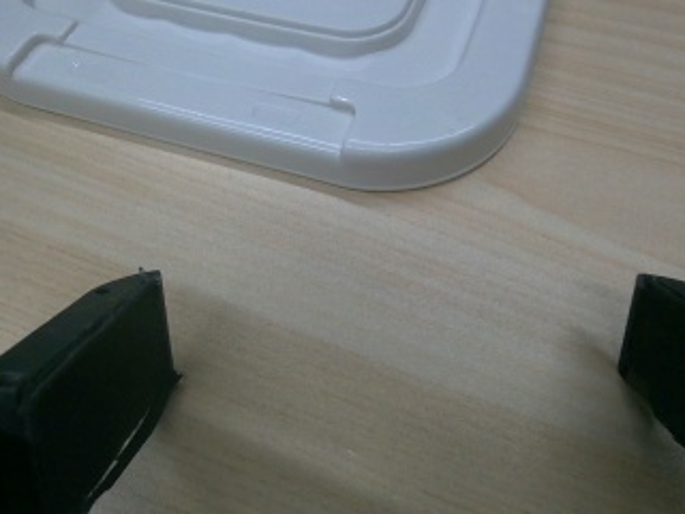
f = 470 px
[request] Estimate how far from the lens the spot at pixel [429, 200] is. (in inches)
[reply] 4.5 inches
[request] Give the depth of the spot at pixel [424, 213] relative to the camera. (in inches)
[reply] 4.5 inches
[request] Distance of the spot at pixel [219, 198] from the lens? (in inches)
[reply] 4.6 inches
